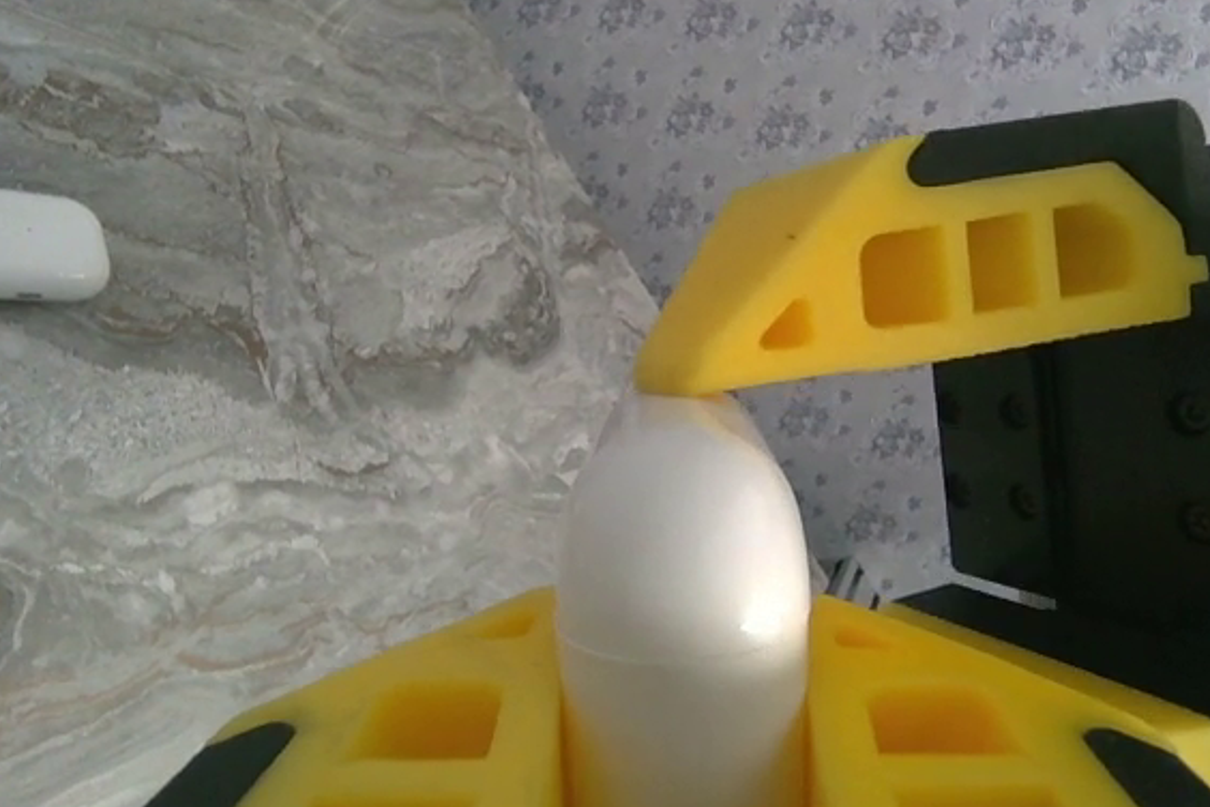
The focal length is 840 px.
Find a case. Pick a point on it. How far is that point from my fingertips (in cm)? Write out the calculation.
Where the fingertips would meet: pixel (676, 636), depth ≈ 9.3 cm
Case: pixel (685, 584), depth ≈ 6.9 cm
Ahead = object depth - fingertip depth = 6.9 - 9.3 = -2.4 cm
Right of the fingertips ≈ 0.0 cm
Down from the fingertips ≈ -1.3 cm
Total distance = sqrt(ahead^2 + right^2 + down^2) = sqrt((-2.4)^2 + 0.0^2 + (-1.3)^2) = 2.7 cm
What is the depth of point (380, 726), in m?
0.070
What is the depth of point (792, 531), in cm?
7.6
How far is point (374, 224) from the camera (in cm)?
50.6
